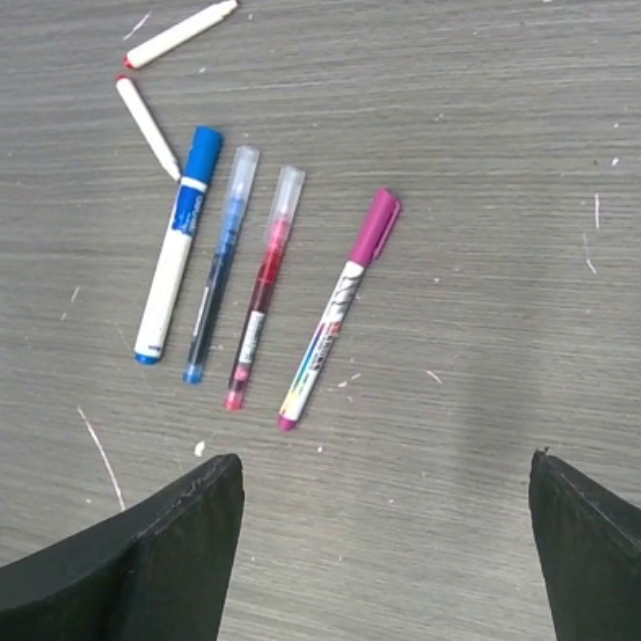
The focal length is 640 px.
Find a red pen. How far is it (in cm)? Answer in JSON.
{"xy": [291, 180], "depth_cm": 35.5}
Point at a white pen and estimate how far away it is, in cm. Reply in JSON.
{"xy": [128, 90], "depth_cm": 39.4}
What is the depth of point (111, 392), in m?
0.406
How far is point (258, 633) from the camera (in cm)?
37.0
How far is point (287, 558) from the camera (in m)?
0.363
